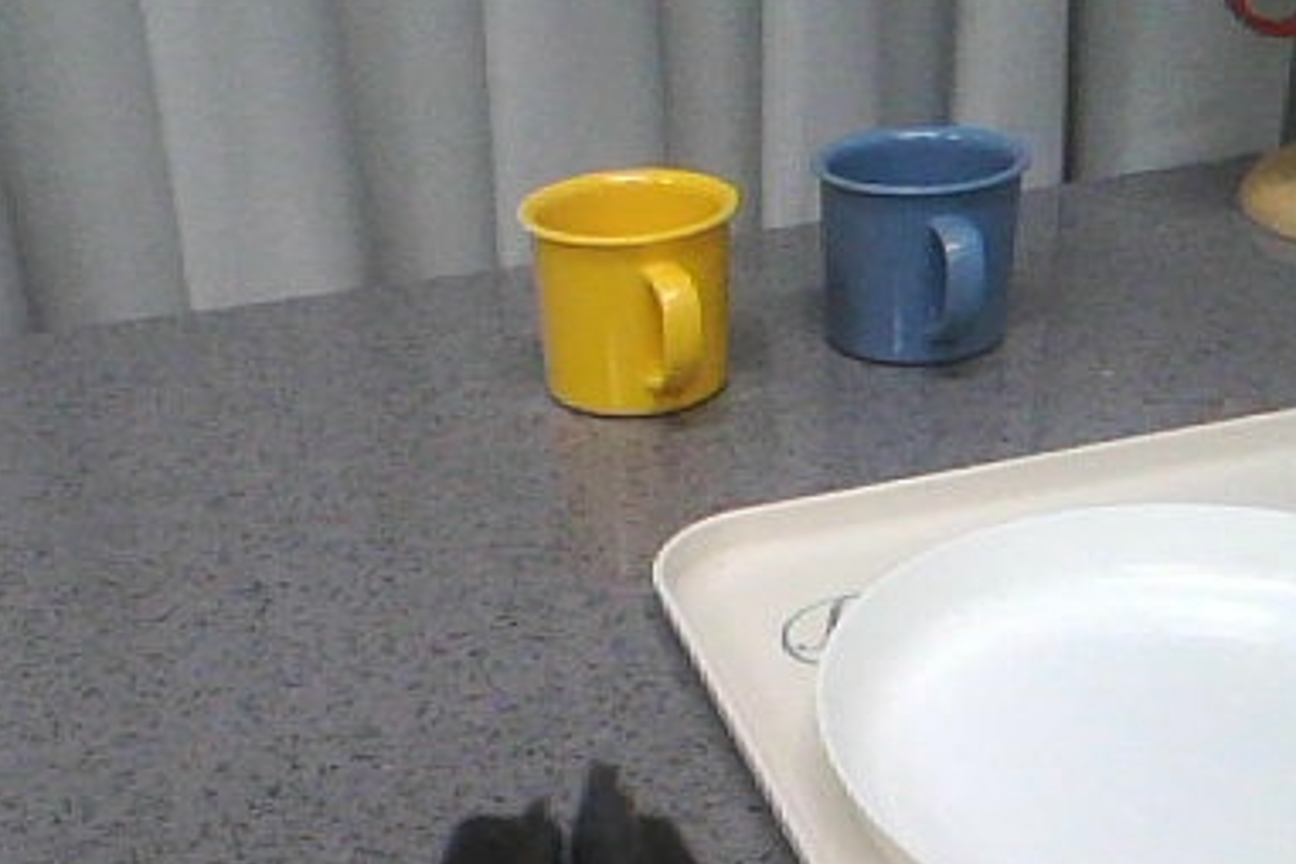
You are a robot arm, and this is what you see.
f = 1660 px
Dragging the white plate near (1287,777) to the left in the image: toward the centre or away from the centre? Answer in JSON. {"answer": "toward the centre"}
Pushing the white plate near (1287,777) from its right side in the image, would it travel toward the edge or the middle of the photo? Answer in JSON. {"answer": "the middle"}
